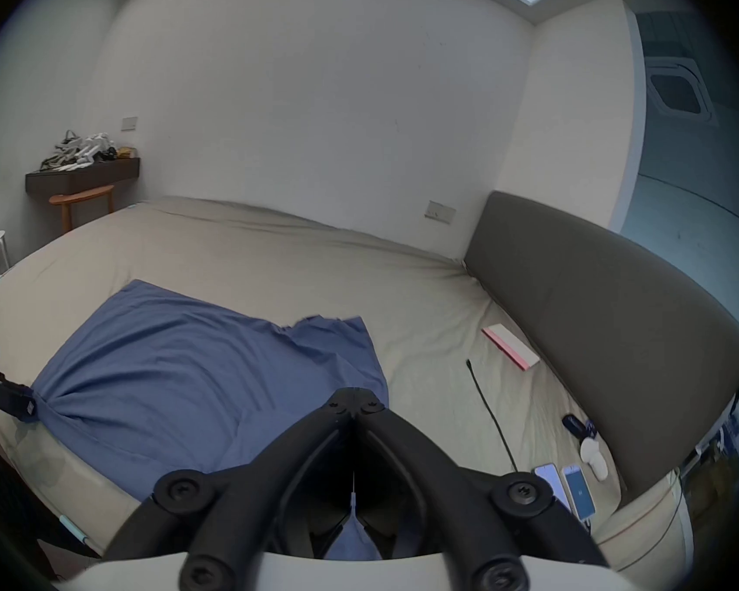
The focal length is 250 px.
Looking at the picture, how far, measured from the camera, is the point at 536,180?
94.9 cm

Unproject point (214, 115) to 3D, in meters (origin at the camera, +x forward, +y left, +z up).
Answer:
(0.958, 0.871, 1.021)

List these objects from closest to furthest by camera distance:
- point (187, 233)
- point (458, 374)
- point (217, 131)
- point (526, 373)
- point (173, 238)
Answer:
1. point (458, 374)
2. point (526, 373)
3. point (173, 238)
4. point (187, 233)
5. point (217, 131)

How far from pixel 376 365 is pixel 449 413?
0.618 ft

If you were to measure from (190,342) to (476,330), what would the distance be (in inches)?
32.36

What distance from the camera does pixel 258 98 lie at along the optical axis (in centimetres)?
95.5

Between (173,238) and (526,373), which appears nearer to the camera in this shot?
(526,373)

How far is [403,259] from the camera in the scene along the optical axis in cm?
119.2

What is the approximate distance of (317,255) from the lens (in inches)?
37.24

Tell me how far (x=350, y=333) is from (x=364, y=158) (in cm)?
102.7

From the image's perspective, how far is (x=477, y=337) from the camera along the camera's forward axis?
75.4cm

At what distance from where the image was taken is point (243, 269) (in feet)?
2.279

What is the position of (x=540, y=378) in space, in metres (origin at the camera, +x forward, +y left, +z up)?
(0.640, -0.548, -0.266)

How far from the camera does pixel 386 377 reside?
506 millimetres

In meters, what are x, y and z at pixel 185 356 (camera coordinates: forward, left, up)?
(0.371, 0.344, -0.120)

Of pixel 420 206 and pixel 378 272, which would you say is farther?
pixel 420 206

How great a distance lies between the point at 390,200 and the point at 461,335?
0.889 m

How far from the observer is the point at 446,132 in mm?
1128

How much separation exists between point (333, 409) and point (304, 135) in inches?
54.43

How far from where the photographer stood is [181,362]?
1.166ft

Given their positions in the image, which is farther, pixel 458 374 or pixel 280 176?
pixel 280 176

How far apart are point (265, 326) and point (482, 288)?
42.19 inches

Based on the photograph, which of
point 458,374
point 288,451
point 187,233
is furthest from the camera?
point 187,233
